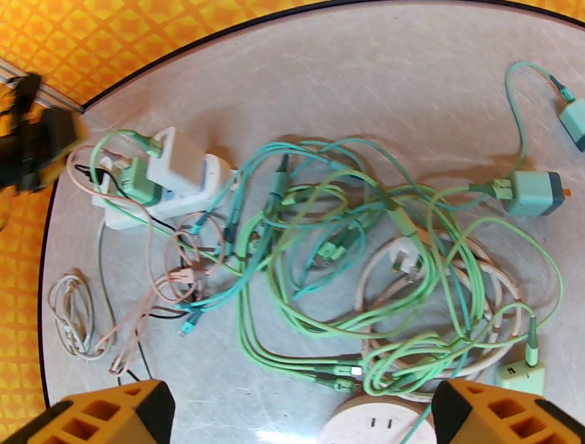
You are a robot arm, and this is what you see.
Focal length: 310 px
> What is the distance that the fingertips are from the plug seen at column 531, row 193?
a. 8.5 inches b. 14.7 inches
a
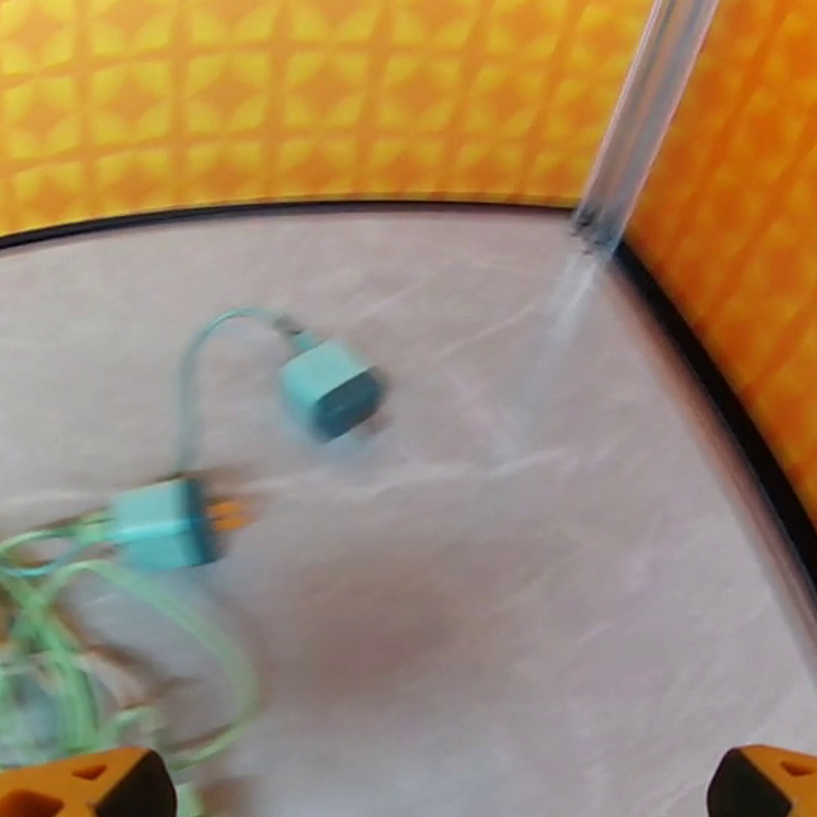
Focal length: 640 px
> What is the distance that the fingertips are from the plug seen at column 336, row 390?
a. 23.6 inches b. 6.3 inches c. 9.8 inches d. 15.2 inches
c
